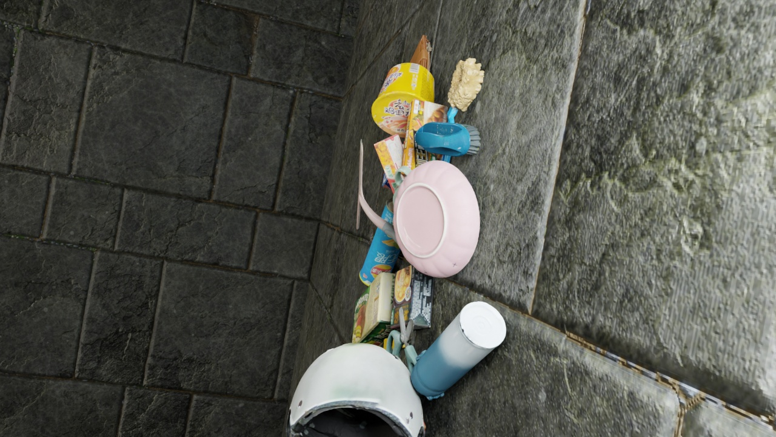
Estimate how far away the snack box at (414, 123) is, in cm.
109.8
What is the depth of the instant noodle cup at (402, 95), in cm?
121.2
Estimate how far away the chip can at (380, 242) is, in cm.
125.4
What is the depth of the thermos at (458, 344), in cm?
78.6
